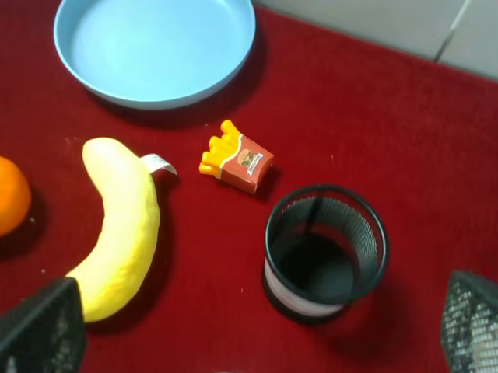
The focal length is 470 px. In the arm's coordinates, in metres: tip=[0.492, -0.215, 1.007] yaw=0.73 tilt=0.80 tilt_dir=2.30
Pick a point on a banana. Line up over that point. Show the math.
Banana: pixel (111, 273)
Spot straight below the gripper: (252, 369)
Gap right in the image ≈ -0.110 m
Gap up in the image ≈ 0.068 m
Image right, in the arm's axes = (cos(yaw), sin(yaw)) = (cos(0.73), sin(0.73)) = (0.745, 0.667)
Image up, in the arm's axes = (-sin(yaw), cos(yaw)) = (-0.667, 0.745)
Move = gap right × image right + gap up × image up = -0.110 × (0.745, 0.667) + 0.068 × (-0.667, 0.745) = (-0.127, -0.023) m
Goal = tip + move = (0.492, -0.215) + (-0.127, -0.023) = (0.365, -0.238) m
Length of the move = √((-0.127)² + (-0.023)²) = 0.129 m
Lined up before moving (within 0.02 m)? 0.129 ≥ 0.02, so no
